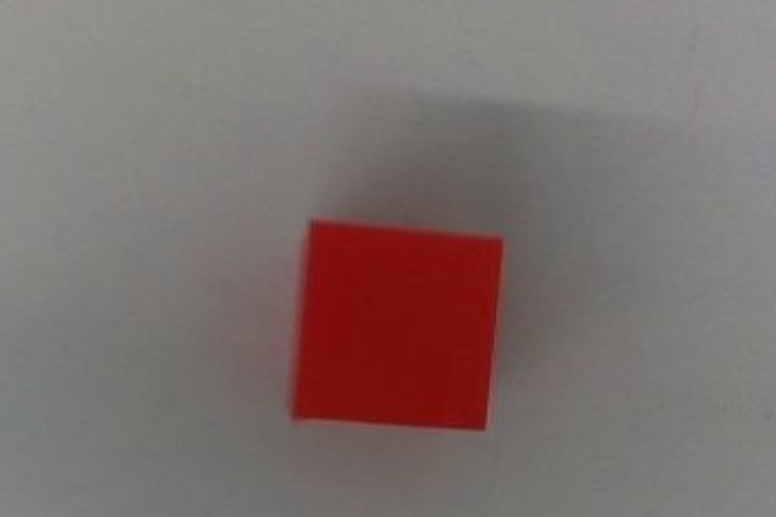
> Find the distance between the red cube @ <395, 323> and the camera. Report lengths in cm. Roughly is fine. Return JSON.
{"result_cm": 25}
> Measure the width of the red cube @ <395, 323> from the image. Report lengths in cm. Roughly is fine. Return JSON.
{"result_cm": 5}
